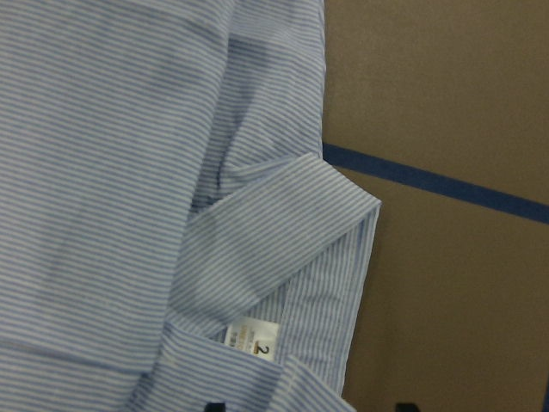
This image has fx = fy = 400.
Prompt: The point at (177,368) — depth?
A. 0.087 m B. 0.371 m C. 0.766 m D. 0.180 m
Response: D.

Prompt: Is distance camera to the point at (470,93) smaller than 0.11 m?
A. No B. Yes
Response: A.

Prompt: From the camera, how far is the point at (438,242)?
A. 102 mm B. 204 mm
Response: B.

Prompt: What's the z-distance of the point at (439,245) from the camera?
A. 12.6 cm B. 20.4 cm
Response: B.

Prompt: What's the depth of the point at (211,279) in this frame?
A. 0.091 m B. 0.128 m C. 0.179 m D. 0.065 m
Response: C.

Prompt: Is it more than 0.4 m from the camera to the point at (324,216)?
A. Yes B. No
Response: B.

